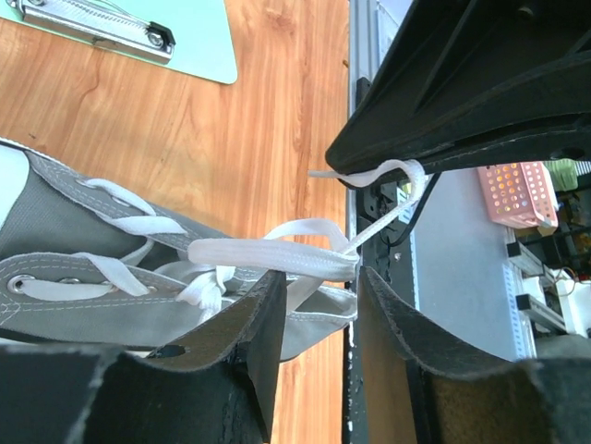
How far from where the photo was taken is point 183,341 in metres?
0.082

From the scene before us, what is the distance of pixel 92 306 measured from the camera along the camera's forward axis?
0.187 m

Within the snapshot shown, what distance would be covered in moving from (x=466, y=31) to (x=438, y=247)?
46.1 centimetres

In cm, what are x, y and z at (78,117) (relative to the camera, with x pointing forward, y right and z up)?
(24.7, -12.9, 6.2)

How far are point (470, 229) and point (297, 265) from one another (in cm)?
60.7

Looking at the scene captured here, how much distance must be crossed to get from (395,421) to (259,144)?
0.307 m

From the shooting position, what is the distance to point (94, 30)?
26.2 cm

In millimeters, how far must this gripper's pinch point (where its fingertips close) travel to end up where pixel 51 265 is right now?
111

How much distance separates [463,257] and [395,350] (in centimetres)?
58.2

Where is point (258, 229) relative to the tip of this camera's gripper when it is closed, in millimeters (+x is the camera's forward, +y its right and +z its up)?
(175, -39, 12)

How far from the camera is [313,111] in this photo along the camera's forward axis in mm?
425

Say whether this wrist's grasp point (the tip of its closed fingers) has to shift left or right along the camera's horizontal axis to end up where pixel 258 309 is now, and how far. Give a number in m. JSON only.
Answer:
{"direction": "left", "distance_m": 0.019}

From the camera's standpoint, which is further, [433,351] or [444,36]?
[444,36]

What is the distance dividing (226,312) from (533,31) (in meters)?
0.119

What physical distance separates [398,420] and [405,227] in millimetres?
439

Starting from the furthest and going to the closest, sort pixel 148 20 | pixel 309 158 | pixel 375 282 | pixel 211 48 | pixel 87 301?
pixel 309 158 → pixel 211 48 → pixel 148 20 → pixel 87 301 → pixel 375 282

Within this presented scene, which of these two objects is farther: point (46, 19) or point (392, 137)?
point (46, 19)

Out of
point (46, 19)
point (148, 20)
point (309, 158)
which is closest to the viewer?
point (46, 19)

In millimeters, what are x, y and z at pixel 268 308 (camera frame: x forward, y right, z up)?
(103, -7, -22)

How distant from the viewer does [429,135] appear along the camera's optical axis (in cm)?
12.6

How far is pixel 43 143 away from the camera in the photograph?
0.753 feet

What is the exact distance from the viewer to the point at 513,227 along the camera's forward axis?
0.815 metres

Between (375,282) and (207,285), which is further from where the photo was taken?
(207,285)

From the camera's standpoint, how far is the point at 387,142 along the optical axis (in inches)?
5.36

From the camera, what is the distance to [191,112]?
0.308 metres

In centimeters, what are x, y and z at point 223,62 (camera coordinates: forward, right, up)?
(34.3, -6.1, 13.5)

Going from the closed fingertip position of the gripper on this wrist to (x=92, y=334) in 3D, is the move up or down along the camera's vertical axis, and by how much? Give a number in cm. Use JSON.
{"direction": "down", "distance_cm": 3.3}
